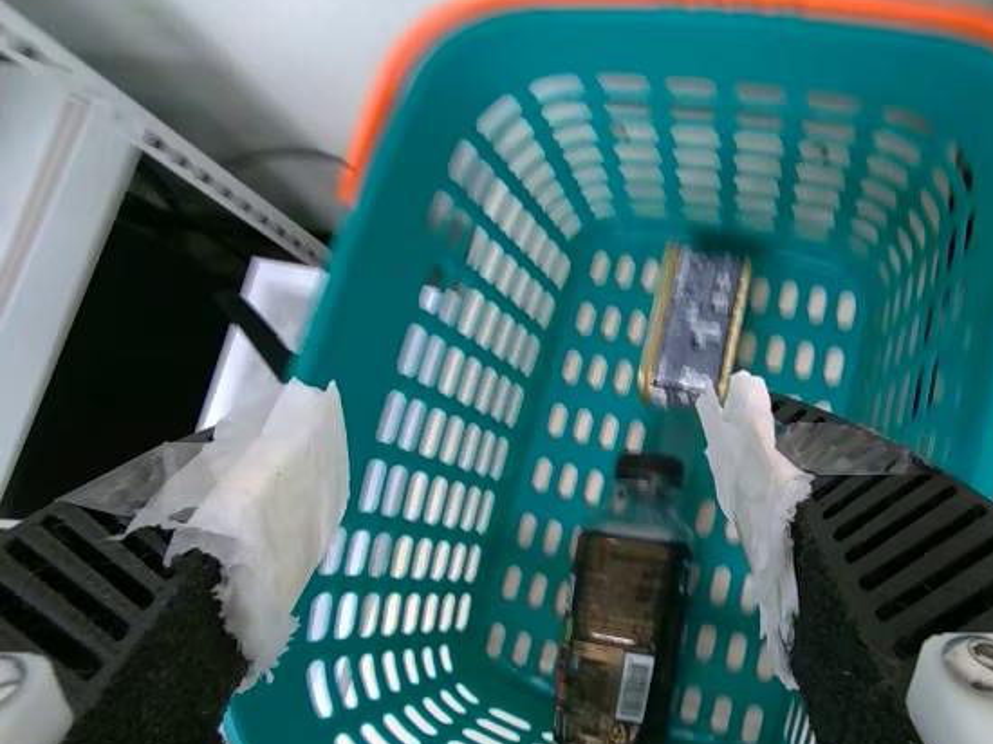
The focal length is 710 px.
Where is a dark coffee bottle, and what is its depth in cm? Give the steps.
Pixel: (621, 623)
Endpoints: (573, 601), (682, 617)
Size in the image = sqrt((682 - 573)^2 + (617 - 601)^2) = 110 px
Actual size: about 5.9 cm
Depth = focal length * actual size / size in the image = 710 * 5.9 / 110 = 38.1 cm
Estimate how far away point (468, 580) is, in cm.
43.6
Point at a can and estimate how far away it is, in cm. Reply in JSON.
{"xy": [694, 322], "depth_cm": 41.8}
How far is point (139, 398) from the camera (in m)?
0.894
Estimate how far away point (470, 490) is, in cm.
42.2
